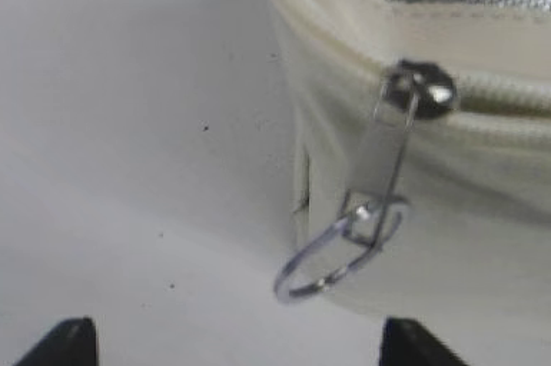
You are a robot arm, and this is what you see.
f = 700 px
<question>Which half of the frame is the better place to drop a tool that must not touch the part of the bag at (480, 35), right or left?
[A] right
[B] left</question>
<answer>[B] left</answer>
<question>Suppose the planner mirrors the frame horizontally. Which side, left or right, holds the bag at (480, 35)?
[A] right
[B] left</question>
<answer>[B] left</answer>
